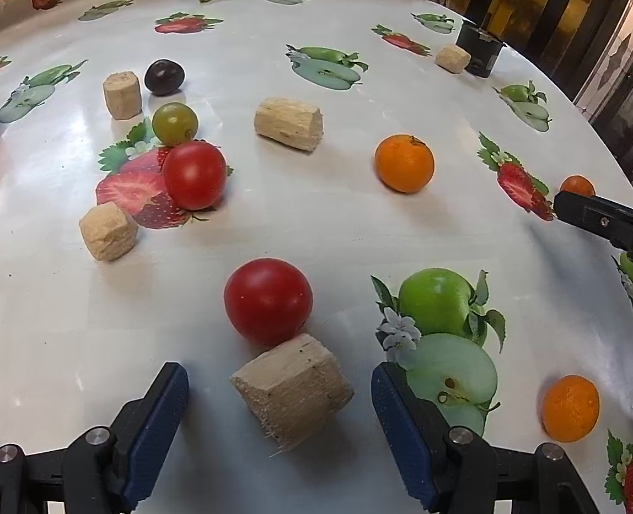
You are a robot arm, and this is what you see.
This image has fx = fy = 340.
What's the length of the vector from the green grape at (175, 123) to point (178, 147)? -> Approximately 3.3 cm.
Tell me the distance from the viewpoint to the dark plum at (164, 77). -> About 19.4 cm.
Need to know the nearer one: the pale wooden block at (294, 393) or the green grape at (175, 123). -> the pale wooden block
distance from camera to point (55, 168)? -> 15.6 cm from the camera.
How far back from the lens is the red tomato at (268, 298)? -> About 11.3 cm from the camera.
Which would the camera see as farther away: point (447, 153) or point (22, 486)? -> It would be point (447, 153).
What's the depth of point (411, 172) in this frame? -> Point (411, 172) sits about 17.9 cm away.
